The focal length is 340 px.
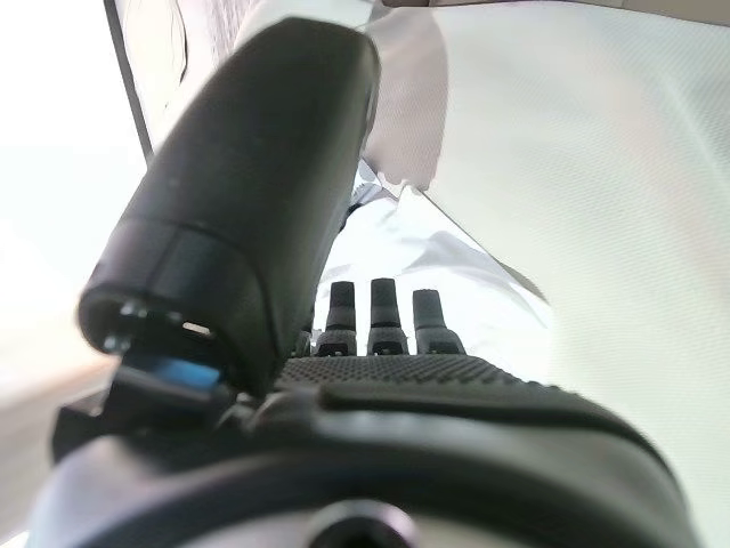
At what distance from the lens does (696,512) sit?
0.921 feet

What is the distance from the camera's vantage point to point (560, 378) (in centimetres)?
33.4

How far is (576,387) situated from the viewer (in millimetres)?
327

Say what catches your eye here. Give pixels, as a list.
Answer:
- white cloth (444, 257)

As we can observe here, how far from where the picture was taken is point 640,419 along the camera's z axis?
0.30m
